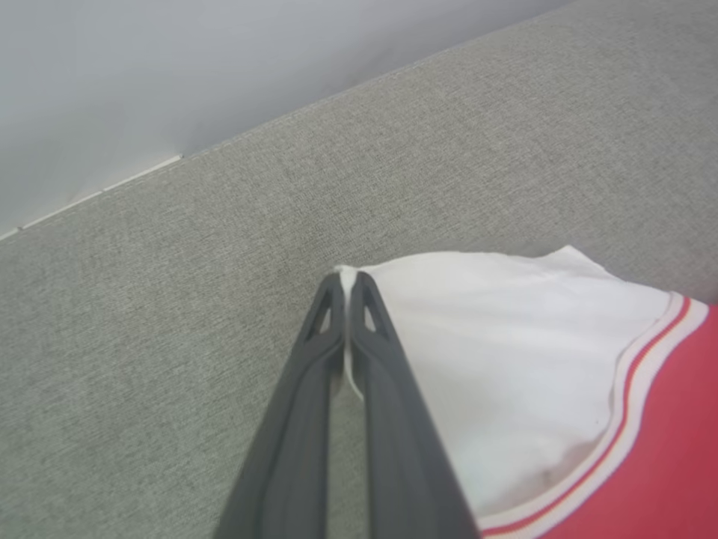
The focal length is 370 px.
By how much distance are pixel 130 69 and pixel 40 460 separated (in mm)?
267

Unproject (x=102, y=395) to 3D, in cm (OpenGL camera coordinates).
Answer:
(-11.0, -5.4, -15.7)

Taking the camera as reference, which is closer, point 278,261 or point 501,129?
point 278,261

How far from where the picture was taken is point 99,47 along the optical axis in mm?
248

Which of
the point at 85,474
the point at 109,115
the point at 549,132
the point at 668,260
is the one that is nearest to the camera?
the point at 85,474

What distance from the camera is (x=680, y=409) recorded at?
156mm

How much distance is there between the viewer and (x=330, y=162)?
20.5cm

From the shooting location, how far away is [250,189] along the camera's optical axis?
7.79 inches

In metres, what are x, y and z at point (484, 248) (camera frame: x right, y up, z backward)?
(0.063, 0.011, -0.184)

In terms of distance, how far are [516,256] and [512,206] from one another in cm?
3.0

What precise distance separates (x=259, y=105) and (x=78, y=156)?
166 millimetres

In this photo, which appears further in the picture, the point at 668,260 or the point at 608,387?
the point at 668,260

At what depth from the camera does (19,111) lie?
0.26 metres

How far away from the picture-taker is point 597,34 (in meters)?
0.25

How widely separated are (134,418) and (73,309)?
62 millimetres

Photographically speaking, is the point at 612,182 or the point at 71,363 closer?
the point at 71,363

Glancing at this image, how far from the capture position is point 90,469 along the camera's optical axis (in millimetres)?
147

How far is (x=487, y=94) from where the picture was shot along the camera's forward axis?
0.23 metres

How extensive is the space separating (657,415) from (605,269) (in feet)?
0.23

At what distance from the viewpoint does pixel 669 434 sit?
0.15 meters

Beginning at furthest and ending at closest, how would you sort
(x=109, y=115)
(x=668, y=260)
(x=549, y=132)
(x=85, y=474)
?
1. (x=109, y=115)
2. (x=549, y=132)
3. (x=668, y=260)
4. (x=85, y=474)

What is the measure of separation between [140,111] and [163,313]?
0.23 metres

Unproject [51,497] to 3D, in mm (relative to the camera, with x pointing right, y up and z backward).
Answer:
(-123, -91, -143)
